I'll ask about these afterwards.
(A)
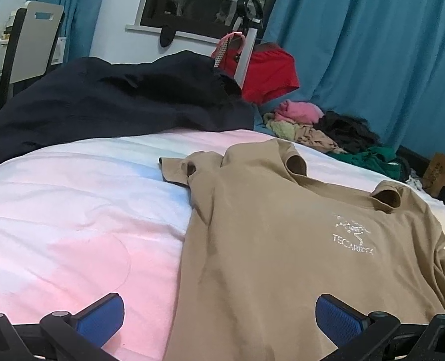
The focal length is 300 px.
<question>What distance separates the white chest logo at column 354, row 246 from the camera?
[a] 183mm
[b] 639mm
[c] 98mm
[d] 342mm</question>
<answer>[d]</answer>
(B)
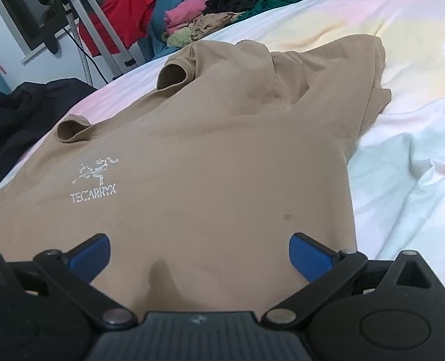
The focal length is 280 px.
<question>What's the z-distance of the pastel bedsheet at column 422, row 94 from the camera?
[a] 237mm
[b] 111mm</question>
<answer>[a]</answer>
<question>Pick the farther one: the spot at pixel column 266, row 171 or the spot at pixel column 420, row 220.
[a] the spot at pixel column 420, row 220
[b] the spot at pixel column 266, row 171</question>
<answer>[b]</answer>
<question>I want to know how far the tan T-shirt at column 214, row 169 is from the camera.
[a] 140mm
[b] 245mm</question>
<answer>[b]</answer>
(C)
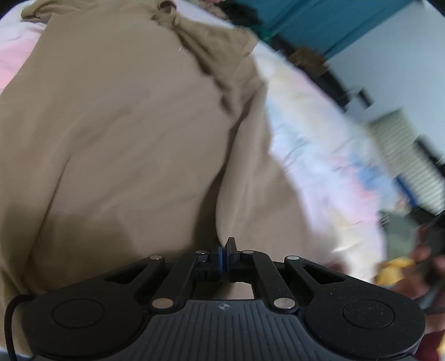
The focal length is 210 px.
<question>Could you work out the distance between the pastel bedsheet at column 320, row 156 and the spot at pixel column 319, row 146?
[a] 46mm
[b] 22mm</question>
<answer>[a]</answer>
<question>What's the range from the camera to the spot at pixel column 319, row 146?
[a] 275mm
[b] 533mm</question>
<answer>[b]</answer>
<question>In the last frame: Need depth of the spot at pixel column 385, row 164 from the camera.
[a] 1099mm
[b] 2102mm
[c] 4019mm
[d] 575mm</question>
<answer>[a]</answer>
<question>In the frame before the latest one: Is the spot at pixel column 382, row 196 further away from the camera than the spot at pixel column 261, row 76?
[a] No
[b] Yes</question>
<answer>[a]</answer>
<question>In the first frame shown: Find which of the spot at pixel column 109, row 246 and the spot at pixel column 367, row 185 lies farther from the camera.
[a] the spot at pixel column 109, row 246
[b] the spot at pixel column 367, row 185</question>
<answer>[b]</answer>
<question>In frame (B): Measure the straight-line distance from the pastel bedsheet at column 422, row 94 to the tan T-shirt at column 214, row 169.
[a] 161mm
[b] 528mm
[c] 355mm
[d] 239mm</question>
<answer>[d]</answer>
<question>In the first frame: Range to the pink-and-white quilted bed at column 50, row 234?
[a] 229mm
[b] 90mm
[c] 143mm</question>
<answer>[a]</answer>
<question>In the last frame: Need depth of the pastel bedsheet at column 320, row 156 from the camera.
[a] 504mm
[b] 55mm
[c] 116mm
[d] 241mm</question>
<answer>[a]</answer>
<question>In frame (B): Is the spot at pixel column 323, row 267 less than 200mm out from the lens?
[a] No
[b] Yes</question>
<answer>[b]</answer>
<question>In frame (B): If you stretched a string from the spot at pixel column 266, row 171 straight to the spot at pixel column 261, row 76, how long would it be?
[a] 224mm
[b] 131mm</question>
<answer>[b]</answer>
